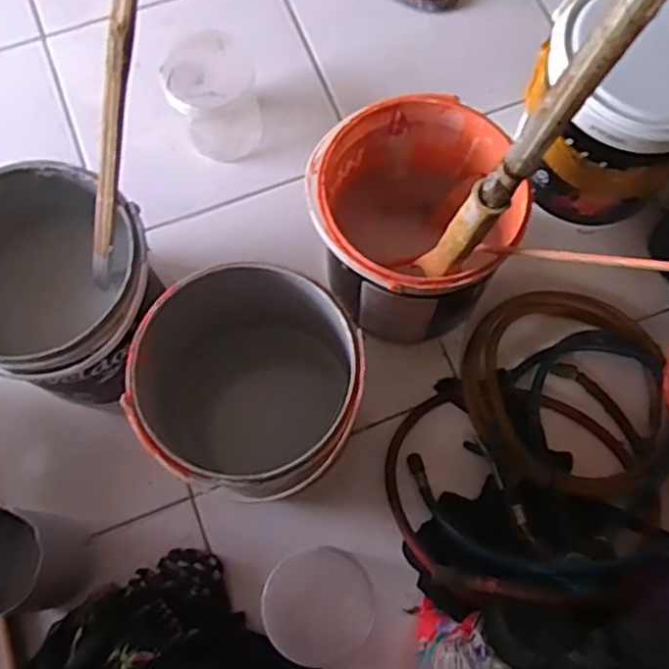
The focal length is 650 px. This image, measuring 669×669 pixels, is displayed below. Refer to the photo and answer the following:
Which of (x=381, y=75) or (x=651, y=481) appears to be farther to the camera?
(x=381, y=75)

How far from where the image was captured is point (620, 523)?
1.956 feet

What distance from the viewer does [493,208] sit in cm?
45.5

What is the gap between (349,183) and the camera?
0.653m

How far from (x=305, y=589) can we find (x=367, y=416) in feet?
0.696

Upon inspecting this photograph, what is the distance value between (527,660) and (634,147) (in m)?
0.452

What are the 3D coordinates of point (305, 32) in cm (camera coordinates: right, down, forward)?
(-3.5, -36.8, 81.0)

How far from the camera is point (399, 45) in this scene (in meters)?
0.802

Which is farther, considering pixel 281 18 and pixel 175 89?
pixel 281 18

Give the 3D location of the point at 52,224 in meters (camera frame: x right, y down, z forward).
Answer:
(-0.272, -0.106, 0.642)

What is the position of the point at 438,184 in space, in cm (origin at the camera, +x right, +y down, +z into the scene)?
(10.3, -14.7, 64.3)

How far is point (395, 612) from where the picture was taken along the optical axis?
612mm

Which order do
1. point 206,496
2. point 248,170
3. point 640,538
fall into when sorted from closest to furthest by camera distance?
1. point 640,538
2. point 206,496
3. point 248,170

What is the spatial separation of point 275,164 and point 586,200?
355mm

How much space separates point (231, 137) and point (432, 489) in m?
0.457

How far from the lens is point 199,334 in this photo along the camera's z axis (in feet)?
2.139

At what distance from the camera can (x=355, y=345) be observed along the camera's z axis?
0.515 metres

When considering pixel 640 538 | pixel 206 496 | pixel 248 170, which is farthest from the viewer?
pixel 248 170

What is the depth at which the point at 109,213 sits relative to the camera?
554mm

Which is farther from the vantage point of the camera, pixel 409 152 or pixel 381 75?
pixel 381 75

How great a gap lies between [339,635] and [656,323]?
470 millimetres

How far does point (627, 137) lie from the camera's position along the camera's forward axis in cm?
58.6

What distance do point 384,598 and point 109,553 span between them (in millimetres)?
271
